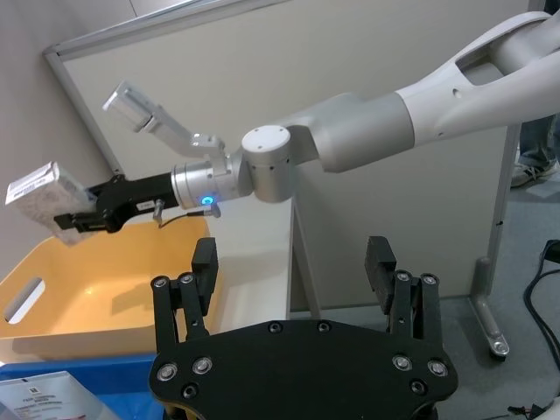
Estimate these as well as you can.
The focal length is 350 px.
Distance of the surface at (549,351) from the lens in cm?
113.5 cm.
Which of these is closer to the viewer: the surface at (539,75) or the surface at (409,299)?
The surface at (409,299).
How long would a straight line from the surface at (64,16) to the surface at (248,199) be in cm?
65.1 cm.
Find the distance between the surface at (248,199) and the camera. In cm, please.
81.9 cm.
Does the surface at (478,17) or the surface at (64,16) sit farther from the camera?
The surface at (64,16).
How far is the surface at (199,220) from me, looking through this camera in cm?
53.9 cm.
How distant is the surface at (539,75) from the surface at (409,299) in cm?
32.7 cm.
